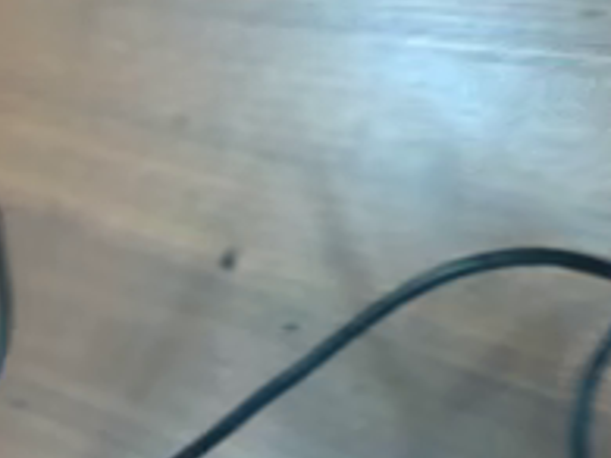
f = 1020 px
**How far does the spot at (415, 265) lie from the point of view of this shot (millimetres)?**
Approx. 356 mm.

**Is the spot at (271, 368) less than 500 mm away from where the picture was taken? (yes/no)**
Yes.

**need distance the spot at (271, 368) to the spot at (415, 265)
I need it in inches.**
Approx. 3.0 in.

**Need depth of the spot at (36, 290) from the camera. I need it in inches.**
Approx. 19.0 in.

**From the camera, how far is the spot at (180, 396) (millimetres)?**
Approx. 422 mm.

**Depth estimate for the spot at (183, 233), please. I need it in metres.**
Approx. 0.426 m.

